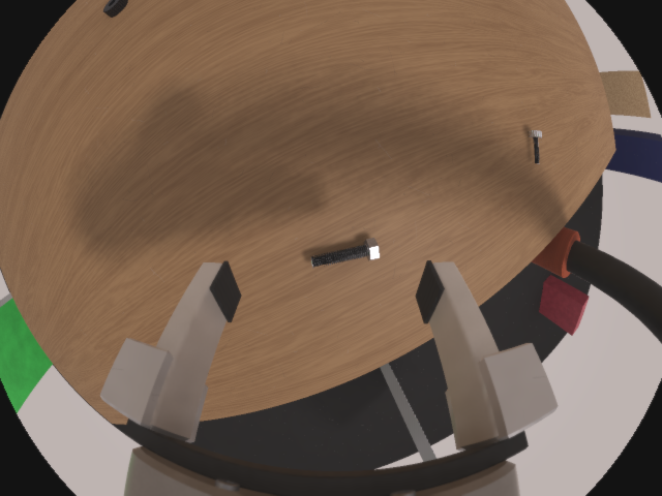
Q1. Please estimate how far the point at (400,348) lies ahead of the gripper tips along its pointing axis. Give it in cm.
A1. 4.7 centimeters

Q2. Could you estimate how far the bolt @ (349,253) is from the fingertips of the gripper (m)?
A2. 0.073 meters

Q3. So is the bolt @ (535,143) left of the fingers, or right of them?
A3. right

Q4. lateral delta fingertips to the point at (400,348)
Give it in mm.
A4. right by 79 millimeters

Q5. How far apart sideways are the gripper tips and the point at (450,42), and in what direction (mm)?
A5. right by 115 millimeters

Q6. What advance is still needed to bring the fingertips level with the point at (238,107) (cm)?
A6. 9.4 centimeters

